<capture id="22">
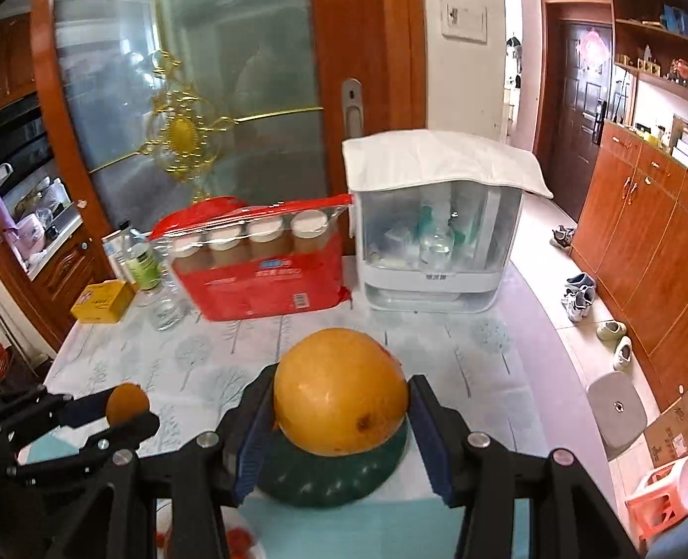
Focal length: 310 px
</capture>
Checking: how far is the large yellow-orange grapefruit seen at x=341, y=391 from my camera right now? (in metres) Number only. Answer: 0.093
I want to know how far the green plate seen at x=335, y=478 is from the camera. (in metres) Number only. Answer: 0.322
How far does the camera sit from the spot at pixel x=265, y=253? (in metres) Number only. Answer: 0.452
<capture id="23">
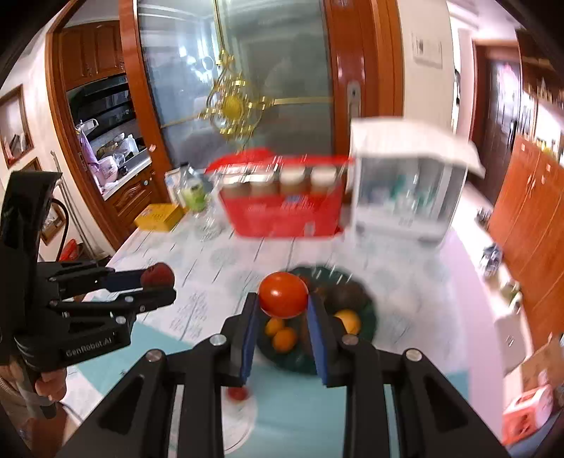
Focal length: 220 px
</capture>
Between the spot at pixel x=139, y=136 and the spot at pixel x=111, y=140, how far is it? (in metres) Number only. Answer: 0.444
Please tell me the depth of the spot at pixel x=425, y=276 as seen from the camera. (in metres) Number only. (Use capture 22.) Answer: 0.455
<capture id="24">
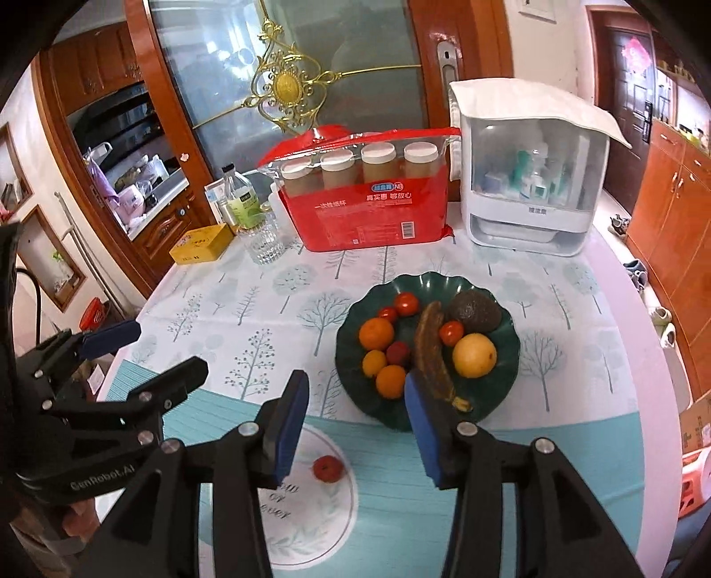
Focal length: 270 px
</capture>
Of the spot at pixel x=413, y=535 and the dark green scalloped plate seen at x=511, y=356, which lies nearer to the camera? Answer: spot at pixel x=413, y=535
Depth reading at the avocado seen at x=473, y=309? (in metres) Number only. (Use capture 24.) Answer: 0.314
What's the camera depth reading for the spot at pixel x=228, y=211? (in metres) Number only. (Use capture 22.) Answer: 0.427
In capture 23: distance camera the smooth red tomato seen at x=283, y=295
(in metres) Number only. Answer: 0.115
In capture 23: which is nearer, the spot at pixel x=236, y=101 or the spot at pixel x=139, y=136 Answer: spot at pixel x=236, y=101
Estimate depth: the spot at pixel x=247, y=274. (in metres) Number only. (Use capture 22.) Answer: 0.467
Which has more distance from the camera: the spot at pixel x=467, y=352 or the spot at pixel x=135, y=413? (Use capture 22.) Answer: spot at pixel x=467, y=352
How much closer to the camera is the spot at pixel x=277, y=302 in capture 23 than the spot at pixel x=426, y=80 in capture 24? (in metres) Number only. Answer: 0.282
